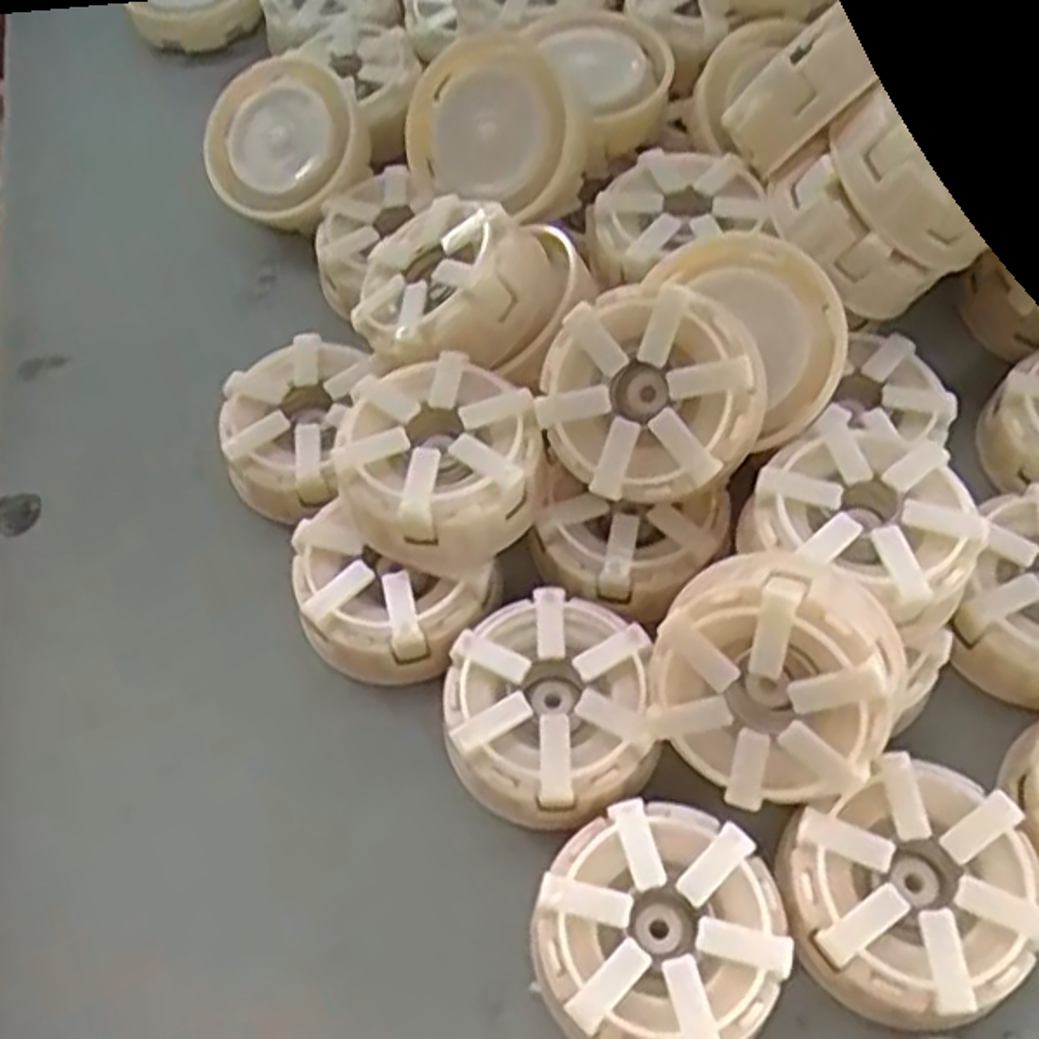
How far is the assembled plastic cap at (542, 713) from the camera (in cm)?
28.7
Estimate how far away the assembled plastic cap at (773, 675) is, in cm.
25.6
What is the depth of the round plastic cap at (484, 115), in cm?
33.9
